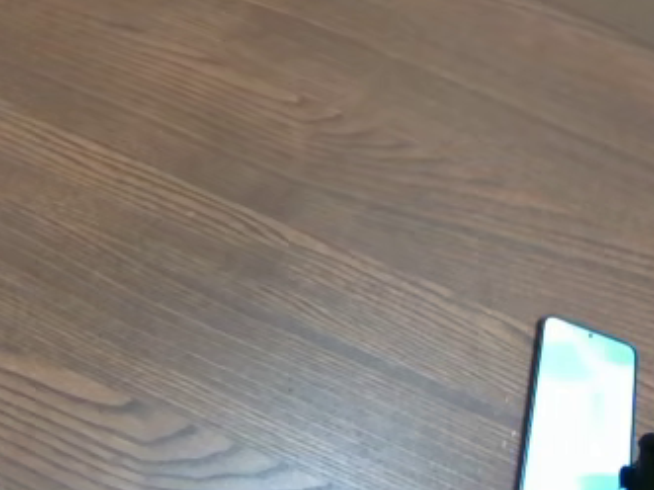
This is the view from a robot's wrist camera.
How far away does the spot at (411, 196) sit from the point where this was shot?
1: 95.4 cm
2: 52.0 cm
2
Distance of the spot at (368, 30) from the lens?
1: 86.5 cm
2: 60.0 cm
2
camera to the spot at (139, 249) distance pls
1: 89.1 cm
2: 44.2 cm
2
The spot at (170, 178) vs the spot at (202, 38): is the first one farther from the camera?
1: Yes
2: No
2
